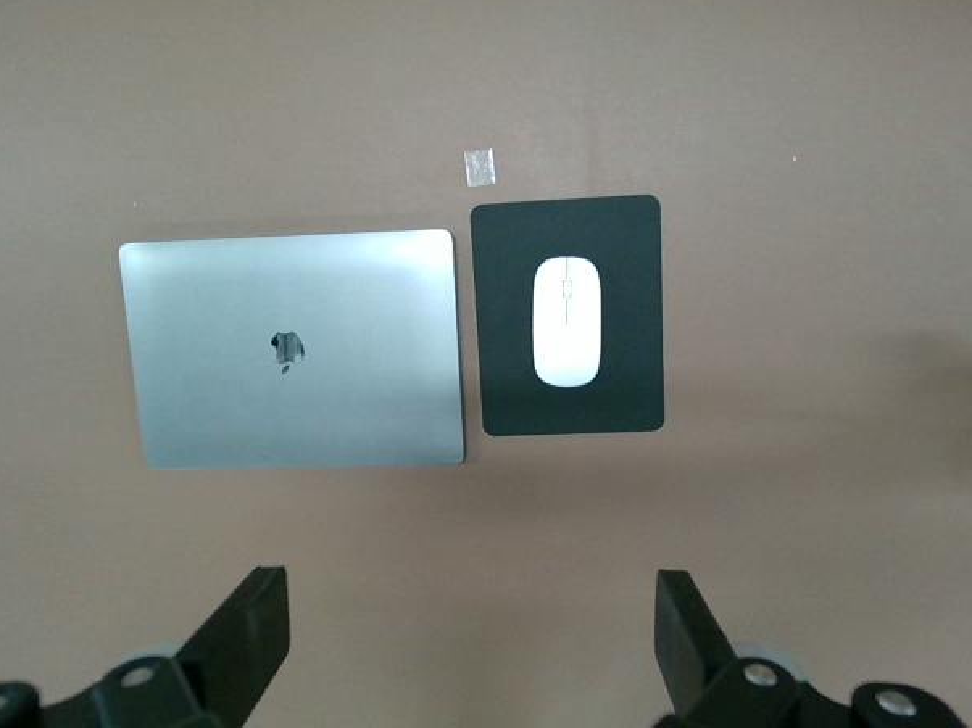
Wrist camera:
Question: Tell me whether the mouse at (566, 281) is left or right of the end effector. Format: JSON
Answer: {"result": "right"}

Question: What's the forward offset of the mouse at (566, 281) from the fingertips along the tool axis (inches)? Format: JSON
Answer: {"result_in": 15.3}

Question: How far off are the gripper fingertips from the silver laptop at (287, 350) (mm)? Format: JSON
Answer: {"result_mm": 445}

